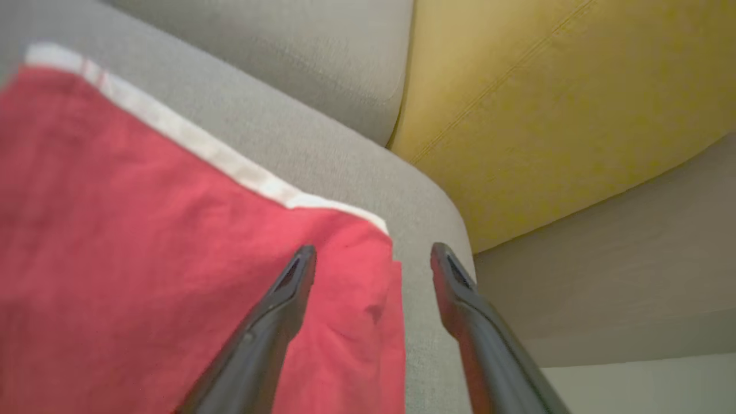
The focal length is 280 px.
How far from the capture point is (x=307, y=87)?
0.373 metres

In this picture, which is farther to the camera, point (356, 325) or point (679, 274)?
point (679, 274)

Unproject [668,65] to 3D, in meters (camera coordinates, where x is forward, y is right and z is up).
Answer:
(0.256, 0.291, 0.160)

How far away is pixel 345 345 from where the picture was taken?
13.6 cm

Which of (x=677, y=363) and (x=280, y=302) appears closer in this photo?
(x=280, y=302)

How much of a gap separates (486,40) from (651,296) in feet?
1.356

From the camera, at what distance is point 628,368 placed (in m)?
0.510

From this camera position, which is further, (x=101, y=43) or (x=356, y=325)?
(x=101, y=43)

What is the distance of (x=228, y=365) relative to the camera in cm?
6.1

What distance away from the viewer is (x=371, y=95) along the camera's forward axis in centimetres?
40.9

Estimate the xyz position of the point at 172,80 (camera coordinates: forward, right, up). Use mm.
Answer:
(212, -151, 114)

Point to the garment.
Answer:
(143, 259)

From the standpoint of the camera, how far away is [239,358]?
0.206ft

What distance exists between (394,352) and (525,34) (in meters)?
0.343

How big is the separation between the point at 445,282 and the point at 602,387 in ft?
2.219

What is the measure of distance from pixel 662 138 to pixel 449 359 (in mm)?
359

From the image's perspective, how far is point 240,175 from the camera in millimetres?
193

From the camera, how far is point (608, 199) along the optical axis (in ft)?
1.405
